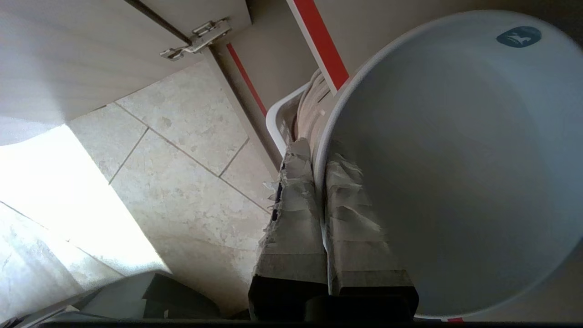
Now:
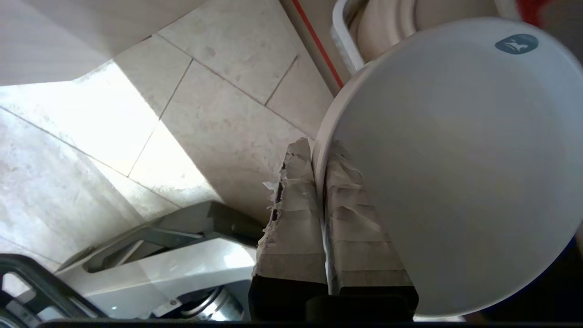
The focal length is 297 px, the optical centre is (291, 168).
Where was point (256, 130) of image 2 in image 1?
[209, 200]
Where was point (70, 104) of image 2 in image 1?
[14, 164]
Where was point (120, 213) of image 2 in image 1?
[54, 281]
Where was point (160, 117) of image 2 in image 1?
[110, 182]
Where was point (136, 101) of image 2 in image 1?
[86, 165]
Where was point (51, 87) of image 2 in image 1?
out of view
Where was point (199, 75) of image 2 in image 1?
[154, 143]
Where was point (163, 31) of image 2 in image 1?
[120, 100]
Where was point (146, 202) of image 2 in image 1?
[86, 270]
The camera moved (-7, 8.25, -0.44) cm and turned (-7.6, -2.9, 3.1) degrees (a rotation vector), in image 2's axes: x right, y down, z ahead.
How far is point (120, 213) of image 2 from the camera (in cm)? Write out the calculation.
In image 1: (54, 281)
Lens distortion: small
Corrected for the turn = (54, 281) rotated by (7.6, 2.9, -3.1) degrees = (92, 246)
Parallax in y = 246 - 213 = 33 px
Pixels from centre = 246 - 168 = 78 px
Depth = (focal length · move down - pixels from centre · move ahead) / parallax = (297 · 8.25 - 78 · (-0.44)) / 33 = (2450.25 - (-34.32)) / 33 = 2484.57 / 33 = 75.3 cm
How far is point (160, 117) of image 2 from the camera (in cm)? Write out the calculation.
In image 1: (110, 182)
Lens distortion: small
Corrected for the turn = (110, 182) rotated by (7.6, 2.9, -3.1) degrees = (130, 152)
Parallax in y = 152 - 117 = 35 px
Pixels from centre = 152 - 168 = -16 px
Depth = (focal length · move down - pixels from centre · move ahead) / parallax = (297 · 8.25 - (-16) · (-0.44)) / 35 = (2450.25 - 7.04) / 35 = 2443.21 / 35 = 69.8 cm
